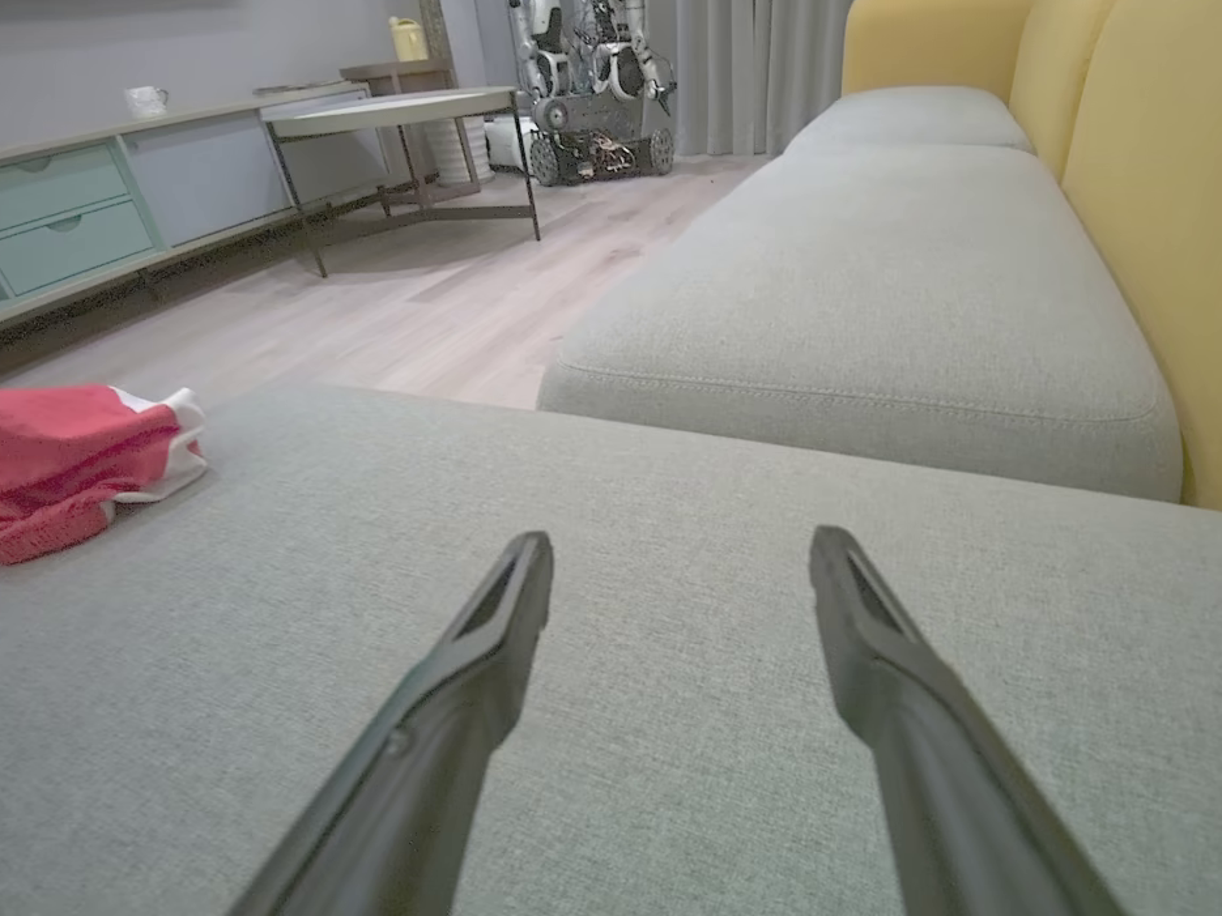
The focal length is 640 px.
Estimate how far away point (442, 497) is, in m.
0.361
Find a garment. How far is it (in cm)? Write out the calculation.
Pixel: (32, 472)
Edges: (33, 388), (37, 557)
Size in pixels = √((37 - 33)² + (557 - 388)²) = 169 px
Real size ≈ 9.8 cm
Distance from the camera = focal length × real size / size in pixels = 640 × 9.8 / 169 = 37.1 cm
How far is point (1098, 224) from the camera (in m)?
0.875
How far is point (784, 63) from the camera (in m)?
3.150
